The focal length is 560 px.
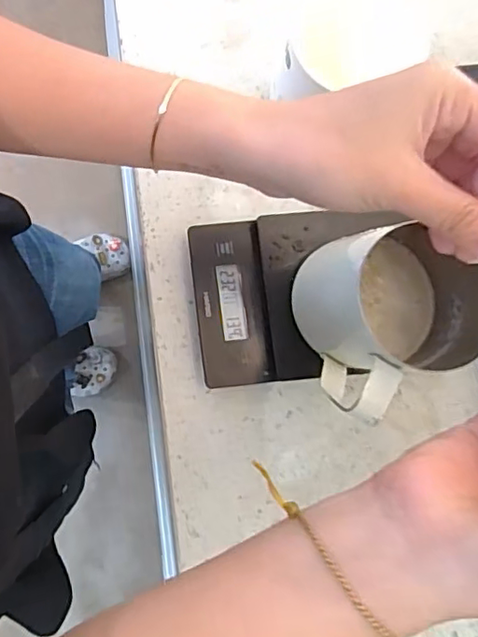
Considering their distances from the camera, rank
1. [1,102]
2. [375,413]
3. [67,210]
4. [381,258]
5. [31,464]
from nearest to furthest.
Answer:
[1,102], [375,413], [31,464], [381,258], [67,210]

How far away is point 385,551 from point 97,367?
3.110 feet

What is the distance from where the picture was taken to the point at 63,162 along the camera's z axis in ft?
3.678

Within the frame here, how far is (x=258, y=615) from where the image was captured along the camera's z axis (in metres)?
0.249

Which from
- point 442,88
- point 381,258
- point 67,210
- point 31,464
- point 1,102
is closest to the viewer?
point 442,88

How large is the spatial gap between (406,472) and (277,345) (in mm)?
185

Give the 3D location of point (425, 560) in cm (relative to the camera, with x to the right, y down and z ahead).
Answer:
(6.5, 8.5, 23.6)

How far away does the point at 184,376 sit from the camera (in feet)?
1.430

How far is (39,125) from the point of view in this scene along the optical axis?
0.255 meters

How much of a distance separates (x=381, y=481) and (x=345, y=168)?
129mm

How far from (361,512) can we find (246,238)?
225 millimetres

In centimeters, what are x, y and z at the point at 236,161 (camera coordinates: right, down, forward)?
(-0.1, -6.7, 23.5)

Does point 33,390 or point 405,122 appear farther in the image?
point 33,390

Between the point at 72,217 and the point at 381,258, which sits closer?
the point at 381,258

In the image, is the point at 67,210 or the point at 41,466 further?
the point at 67,210

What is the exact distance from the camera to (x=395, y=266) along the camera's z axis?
0.411m

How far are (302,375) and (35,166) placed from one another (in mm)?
915

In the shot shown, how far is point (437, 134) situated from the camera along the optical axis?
0.763ft

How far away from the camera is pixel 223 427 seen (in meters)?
0.439

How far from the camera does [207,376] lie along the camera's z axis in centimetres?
42.4

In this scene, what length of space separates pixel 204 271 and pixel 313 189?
202 millimetres

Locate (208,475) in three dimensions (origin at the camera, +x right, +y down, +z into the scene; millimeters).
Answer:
(-25, 111, 434)

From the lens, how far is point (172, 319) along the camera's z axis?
17.10 inches
